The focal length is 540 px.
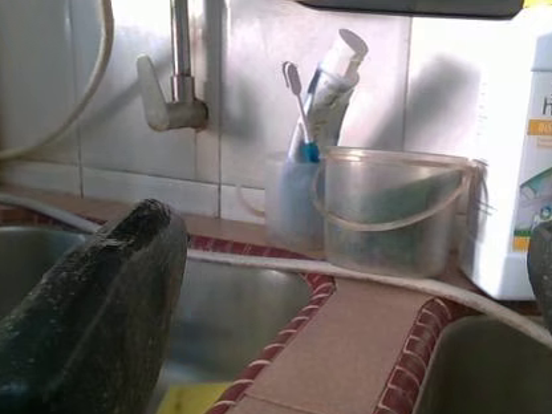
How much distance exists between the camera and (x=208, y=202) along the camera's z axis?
1.889 ft

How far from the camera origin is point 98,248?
7.6cm

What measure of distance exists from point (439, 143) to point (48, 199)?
1.436ft

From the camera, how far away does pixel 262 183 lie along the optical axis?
0.55 meters

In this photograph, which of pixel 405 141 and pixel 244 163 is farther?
pixel 244 163

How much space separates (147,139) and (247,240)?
18.3cm

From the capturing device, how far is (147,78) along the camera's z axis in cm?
48.8

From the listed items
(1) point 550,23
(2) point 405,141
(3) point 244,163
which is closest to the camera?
(1) point 550,23

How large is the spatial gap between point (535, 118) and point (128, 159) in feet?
1.42

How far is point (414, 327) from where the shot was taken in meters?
0.34

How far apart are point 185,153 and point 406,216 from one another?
0.945ft

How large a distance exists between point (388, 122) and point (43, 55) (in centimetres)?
40.7

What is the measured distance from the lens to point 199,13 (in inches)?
21.01

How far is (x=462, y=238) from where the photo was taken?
40.0 cm

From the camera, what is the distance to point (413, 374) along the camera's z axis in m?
0.29

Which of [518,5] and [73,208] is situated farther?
[73,208]

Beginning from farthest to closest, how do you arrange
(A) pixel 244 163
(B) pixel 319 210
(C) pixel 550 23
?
(A) pixel 244 163
(B) pixel 319 210
(C) pixel 550 23

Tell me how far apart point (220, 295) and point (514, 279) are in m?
0.25

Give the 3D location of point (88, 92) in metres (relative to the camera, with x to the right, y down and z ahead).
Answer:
(-0.196, -0.121, 0.575)

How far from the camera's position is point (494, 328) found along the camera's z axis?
36.6cm

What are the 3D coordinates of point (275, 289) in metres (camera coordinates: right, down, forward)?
(0.000, 0.069, 0.447)

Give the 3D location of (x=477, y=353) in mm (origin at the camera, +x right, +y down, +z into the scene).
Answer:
(144, 105, 371)

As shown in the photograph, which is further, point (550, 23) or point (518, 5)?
point (518, 5)
